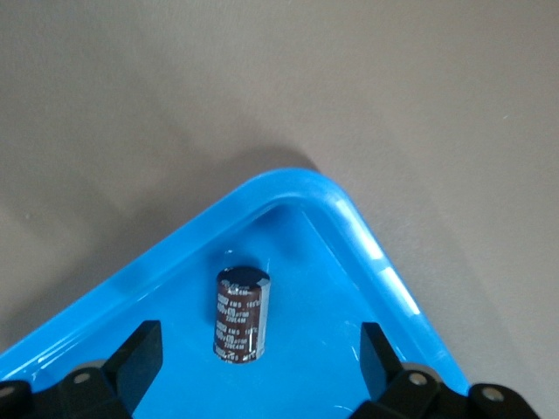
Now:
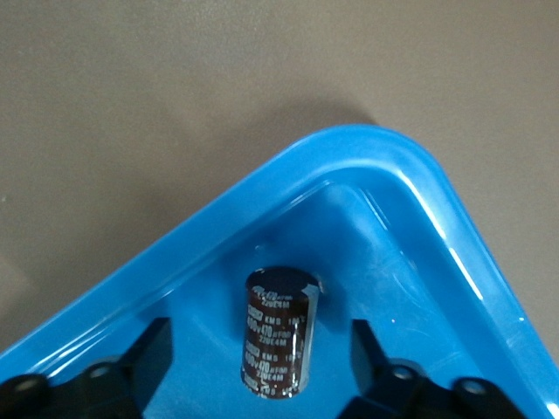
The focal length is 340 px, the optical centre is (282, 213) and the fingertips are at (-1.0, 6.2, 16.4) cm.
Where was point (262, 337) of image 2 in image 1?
[228, 317]
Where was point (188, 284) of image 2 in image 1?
[171, 280]
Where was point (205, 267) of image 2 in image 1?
[186, 267]
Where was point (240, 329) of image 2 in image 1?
[213, 314]
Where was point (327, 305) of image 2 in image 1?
[278, 295]
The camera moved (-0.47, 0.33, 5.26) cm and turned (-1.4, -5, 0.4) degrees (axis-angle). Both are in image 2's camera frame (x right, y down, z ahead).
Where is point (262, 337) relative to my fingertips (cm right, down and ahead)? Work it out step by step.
Same point in image 1: (228, 317)
Lens distortion: small
Without the rotation = (228, 317) rotated by (1.4, 5, -0.4) degrees = (259, 307)
Shift in y = 307 − 337 = -30 px
Pixels from centre = 307 − 213 = 94 px
Depth = (focal length × move down − pixels from centre × move ahead) / shift = (340 × 0.33 − 94 × 5.26) / (-30) = (112.2 − 494.44) / (-30) = -382.24 / (-30) = 12.7 cm
Right of the camera = (x − centre x) × depth / focal length = (262 − 282) × 12.7 / 340 = -0.7 cm
Down from the camera = (y − centre y) × depth / focal length = (337 − 213) × 12.7 / 340 = 4.6 cm
Offset = (right, down, depth) − fingertips = (-0.7, 4.6, 12.7) − (-1.0, 6.2, 16.4) = (0.3, -1.6, -3.7) cm
Is that point where the fingertips would close? no
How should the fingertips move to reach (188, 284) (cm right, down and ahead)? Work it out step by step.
Same point in image 1: (171, 280)
Lens distortion: small
Without the rotation = (171, 280) rotated by (1.4, 5, -0.4) degrees = (204, 271)
Shift in x = 204 − 188 = 16 px
Pixels from centre = 204 − 282 = -78 px
Depth = (focal length × move right − pixels from centre × move ahead) / shift = (340 × (-0.47) − (-78) × 5.26) / 16 = (-159.8 − (-410.28)) / 16 = 250.48 / 16 = 15.7 cm
Right of the camera = (x − centre x) × depth / focal length = (188 − 282) × 15.7 / 340 = -4.3 cm
Down from the camera = (y − centre y) × depth / focal length = (284 − 213) × 15.7 / 340 = 3.3 cm
Offset = (right, down, depth) − fingertips = (-4.3, 3.3, 15.7) − (-1.0, 6.2, 16.4) = (-3.3, -2.9, -0.7) cm
Is that point where the fingertips would close? no
